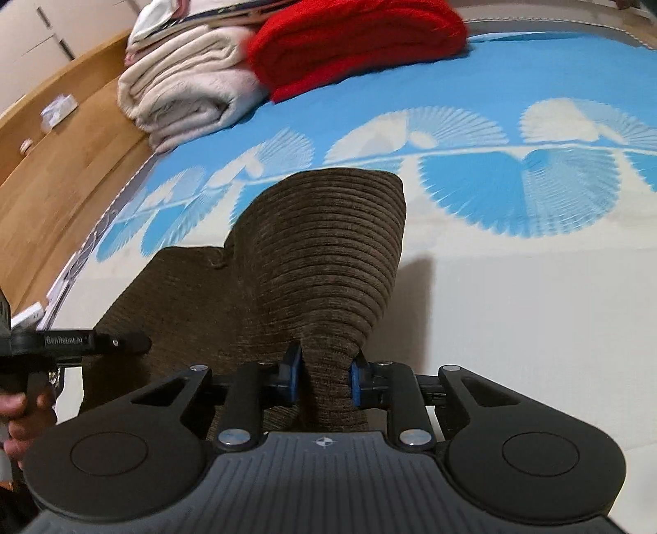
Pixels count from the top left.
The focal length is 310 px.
Prompt: Depth reading at the cream blanket at [185, 95]?
Response: 778 millimetres

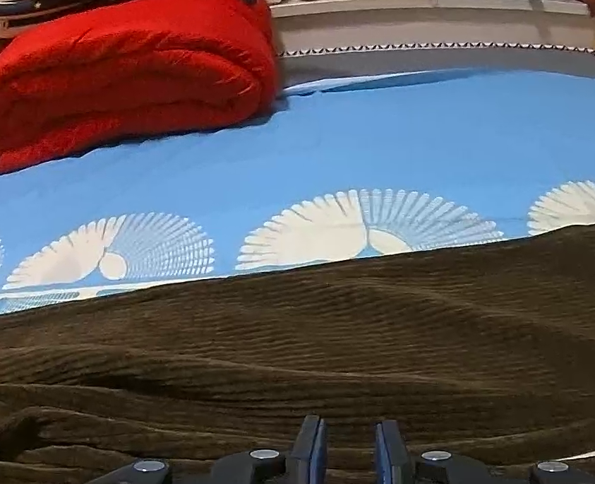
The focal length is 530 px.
Prompt: Depth reading at the red blanket at [132, 74]?
Response: 845 millimetres

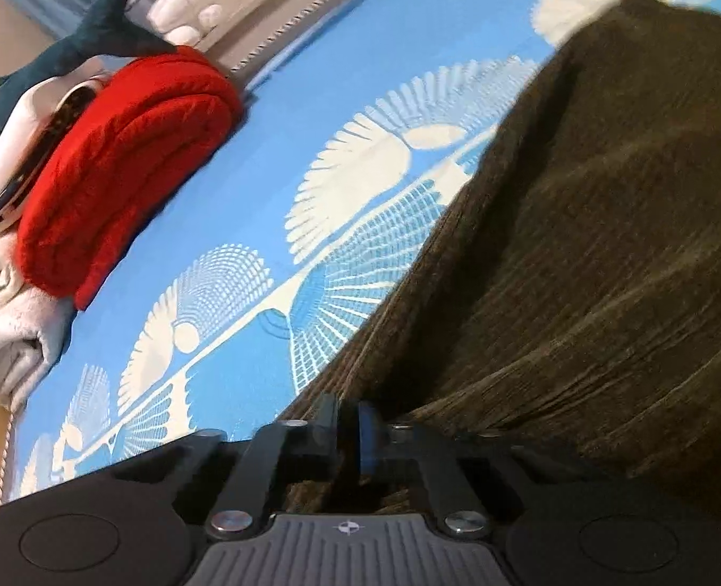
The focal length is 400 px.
Prompt: Depth reading at pixel [634, 184]?
Response: 147 millimetres

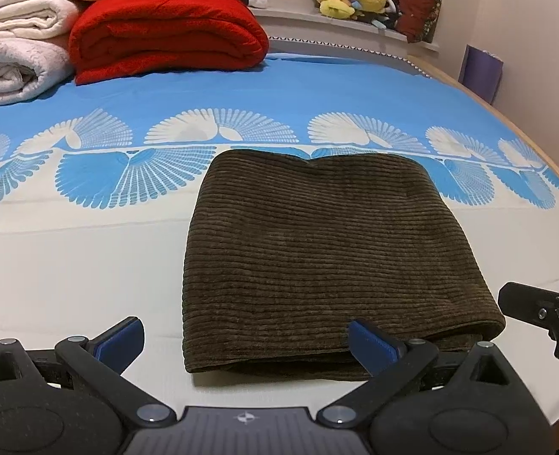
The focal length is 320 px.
Prompt: Depth reading at pixel [363, 33]?
Response: 1272 millimetres

